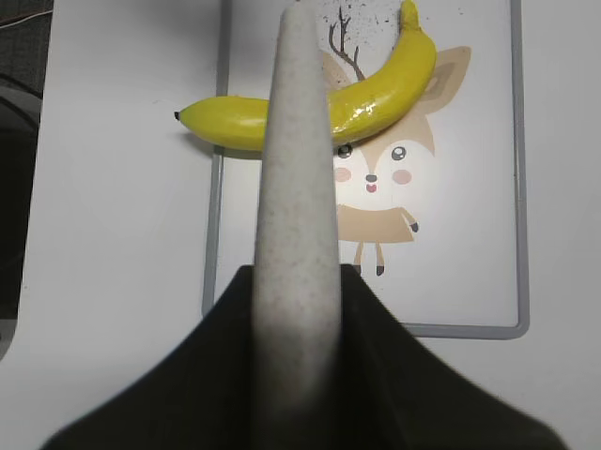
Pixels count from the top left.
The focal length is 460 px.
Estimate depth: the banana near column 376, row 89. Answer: About 30 cm.
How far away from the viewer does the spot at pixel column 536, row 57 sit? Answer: About 34 cm.
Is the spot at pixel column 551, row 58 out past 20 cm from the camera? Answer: Yes.
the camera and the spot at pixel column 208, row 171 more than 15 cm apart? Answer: Yes.
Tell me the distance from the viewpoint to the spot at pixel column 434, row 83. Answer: About 33 cm.
